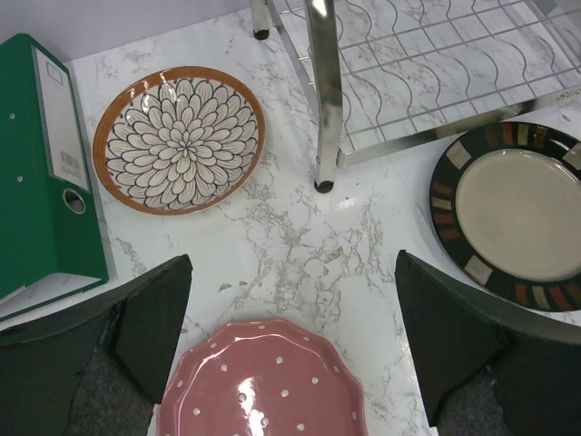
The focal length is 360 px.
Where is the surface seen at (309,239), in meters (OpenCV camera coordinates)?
(0.015, 0.023, 0.407)

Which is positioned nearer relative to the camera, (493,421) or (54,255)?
(493,421)

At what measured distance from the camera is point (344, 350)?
0.36m

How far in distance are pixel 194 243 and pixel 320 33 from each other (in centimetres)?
26.0

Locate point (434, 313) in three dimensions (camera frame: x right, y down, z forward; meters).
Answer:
(0.042, 0.029, 0.107)

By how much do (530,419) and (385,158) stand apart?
396mm

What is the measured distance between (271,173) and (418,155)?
18.4cm

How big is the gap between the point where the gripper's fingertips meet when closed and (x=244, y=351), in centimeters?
24.2

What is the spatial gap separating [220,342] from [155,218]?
16.7 cm

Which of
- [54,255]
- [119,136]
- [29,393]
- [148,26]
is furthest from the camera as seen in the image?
[148,26]

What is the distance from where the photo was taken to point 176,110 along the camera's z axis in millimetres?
460

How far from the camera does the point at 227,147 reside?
1.451 feet

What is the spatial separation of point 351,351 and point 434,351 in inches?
10.82

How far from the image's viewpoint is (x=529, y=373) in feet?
0.21

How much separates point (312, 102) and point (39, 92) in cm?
32.4

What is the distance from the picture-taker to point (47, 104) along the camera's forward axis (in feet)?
1.34

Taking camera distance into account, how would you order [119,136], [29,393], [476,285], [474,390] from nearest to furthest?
[29,393] → [474,390] → [476,285] → [119,136]

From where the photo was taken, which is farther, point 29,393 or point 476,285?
point 476,285

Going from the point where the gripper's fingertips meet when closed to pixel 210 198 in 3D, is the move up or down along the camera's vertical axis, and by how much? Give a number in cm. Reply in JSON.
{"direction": "up", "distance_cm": 4.2}

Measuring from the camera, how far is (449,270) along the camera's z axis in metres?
0.39

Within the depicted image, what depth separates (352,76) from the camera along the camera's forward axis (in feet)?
1.59

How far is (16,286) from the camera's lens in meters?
0.32

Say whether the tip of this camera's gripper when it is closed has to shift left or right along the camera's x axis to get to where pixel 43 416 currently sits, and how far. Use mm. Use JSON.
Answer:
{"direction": "left", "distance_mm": 46}

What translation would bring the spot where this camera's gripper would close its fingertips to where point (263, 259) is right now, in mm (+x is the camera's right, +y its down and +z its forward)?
(-34, 26, 251)

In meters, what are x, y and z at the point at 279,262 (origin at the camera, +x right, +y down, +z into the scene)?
(-0.018, 0.048, 0.399)

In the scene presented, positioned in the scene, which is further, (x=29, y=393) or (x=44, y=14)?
(x=44, y=14)

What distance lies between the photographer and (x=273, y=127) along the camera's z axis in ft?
1.51
